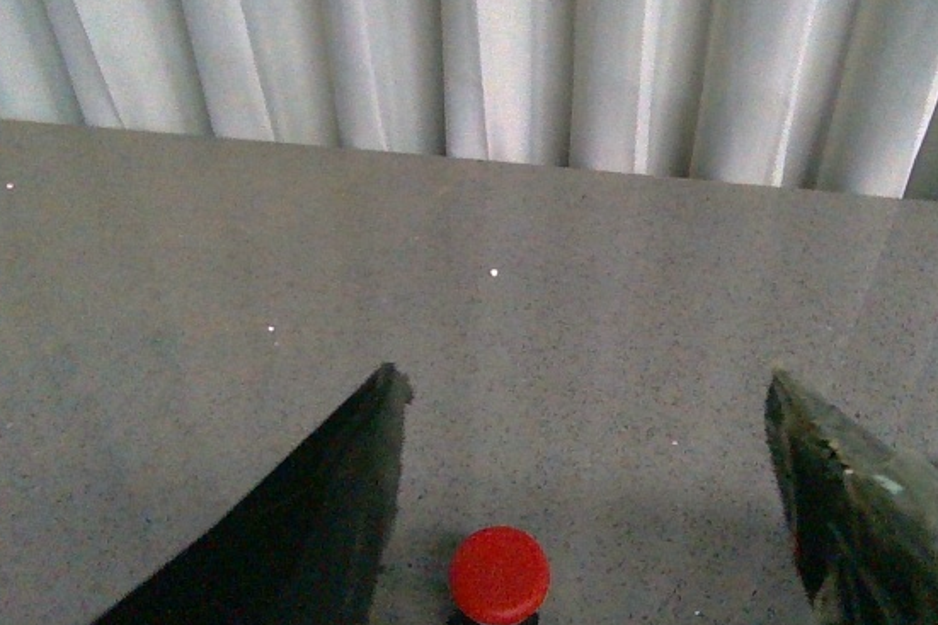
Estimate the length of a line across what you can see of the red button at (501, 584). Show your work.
Real span ≈ 3.8 cm
Edge pixels: (448, 584), (549, 584)
Span in pixels = 549 - 448 = 101 px
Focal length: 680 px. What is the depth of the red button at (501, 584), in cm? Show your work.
Depth = focal length · real span / span in pixels = 680 · 3.8 / 101 = 25.6 cm
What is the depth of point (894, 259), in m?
0.571
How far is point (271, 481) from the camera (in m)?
0.074
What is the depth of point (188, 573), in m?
0.061
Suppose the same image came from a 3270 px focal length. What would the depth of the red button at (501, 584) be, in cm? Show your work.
Depth = focal length · real span / span in pixels = 3270 · 3.8 / 101 = 123.0 cm
